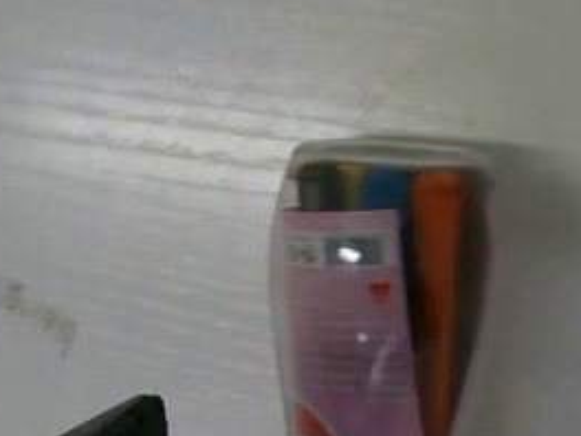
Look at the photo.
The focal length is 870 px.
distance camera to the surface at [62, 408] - 237 mm
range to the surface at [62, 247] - 232 mm
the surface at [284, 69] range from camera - 209 mm
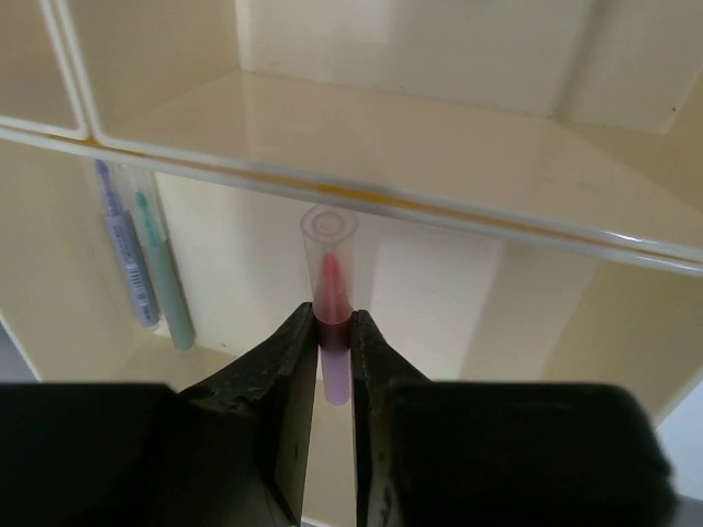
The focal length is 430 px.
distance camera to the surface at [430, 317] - 198 mm
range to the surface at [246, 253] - 205 mm
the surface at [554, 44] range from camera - 124 mm
